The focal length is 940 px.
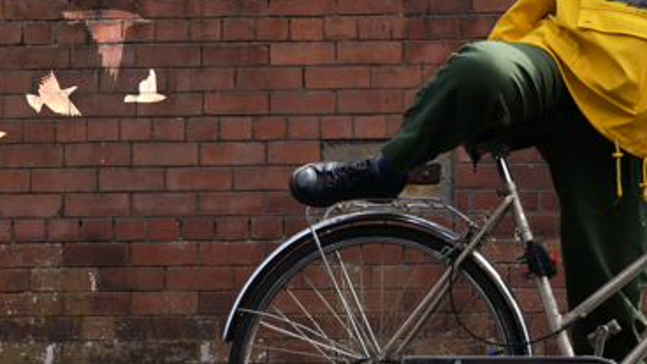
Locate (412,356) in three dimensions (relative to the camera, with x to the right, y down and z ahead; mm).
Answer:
(220, 427, 2335)

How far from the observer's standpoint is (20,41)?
369 cm

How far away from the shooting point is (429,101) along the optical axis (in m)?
2.14

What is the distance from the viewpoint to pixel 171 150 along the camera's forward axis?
3.63 meters

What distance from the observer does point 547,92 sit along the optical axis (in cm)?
222

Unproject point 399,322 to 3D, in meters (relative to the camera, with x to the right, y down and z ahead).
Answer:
(0.20, 0.36, 2.42)

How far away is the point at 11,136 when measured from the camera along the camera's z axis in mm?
3674

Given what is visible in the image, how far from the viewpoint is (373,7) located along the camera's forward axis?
3.59m

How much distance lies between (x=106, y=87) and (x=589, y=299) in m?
2.12

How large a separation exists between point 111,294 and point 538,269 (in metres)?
1.86

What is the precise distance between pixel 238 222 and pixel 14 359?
99 centimetres

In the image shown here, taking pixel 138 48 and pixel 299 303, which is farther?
pixel 138 48

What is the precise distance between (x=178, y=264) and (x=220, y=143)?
1.59ft

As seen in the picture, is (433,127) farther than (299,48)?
No

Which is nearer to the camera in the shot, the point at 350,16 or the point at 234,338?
the point at 234,338

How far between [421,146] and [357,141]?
1444 millimetres

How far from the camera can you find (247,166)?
360 cm

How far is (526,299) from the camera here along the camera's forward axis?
346 cm

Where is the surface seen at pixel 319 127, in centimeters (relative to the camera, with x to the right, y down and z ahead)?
(-2, -21, 358)

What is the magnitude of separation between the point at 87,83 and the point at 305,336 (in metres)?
1.66

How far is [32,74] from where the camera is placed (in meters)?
3.68
